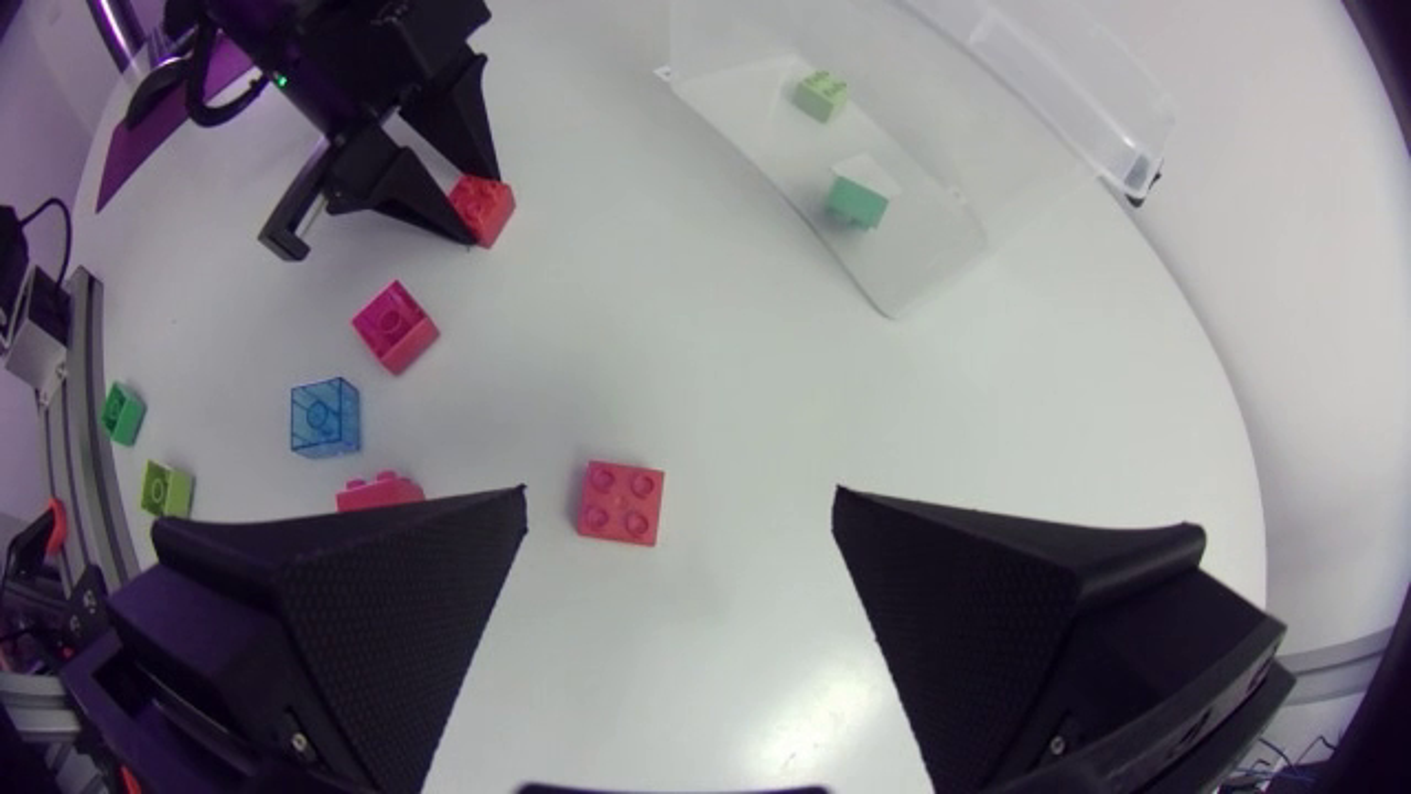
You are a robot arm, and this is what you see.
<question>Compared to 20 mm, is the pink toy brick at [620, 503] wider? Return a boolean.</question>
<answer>true</answer>
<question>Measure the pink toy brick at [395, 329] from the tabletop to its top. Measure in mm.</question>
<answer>It stands 23 mm high.</answer>
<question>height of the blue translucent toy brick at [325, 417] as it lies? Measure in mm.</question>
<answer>I'd say 23 mm.</answer>
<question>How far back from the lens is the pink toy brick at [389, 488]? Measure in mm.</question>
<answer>Estimated at 173 mm.</answer>
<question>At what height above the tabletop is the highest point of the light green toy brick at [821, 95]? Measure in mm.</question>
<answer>Its top is 23 mm up.</answer>
